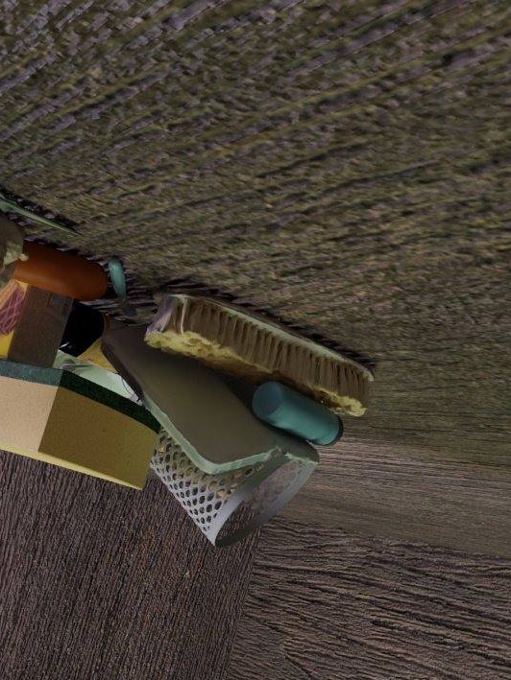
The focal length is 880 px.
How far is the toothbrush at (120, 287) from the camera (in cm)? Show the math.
Opposite edges: (113, 256), (131, 318)
Actual span parallel to the image plane ≈ 6.3 cm
Apparent span = √((131 - 113)² + (318 - 256)²) = 65 px
Depth = focal length · actual span / apparent span = 880 · 6.3 / 65 = 85.3 cm
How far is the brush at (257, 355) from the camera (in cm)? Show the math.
Opposite edges: (154, 314), (369, 391)
Actual span parallel to the image plane ≈ 22.7 cm
Apparent span = √((369 - 154)² + (391 - 314)²) = 228 px
Depth = focal length · actual span / apparent span = 880 · 22.7 / 228 = 87.6 cm
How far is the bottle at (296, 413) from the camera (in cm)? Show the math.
Opposite edges: (253, 393), (342, 435)
Actual span parallel to the image plane ≈ 9.8 cm
Apparent span = √((342 - 253)² + (435 - 393)²) = 98 px
Depth = focal length · actual span / apparent span = 880 · 9.8 / 98 = 88.0 cm
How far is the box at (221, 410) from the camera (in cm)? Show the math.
Opposite edges: (105, 330), (314, 461)
Actual span parallel to the image plane ≈ 25.2 cm
Apparent span = √((314 - 105)² + (461 - 330)²) = 247 px
Depth = focal length · actual span / apparent span = 880 · 25.2 / 247 = 89.8 cm
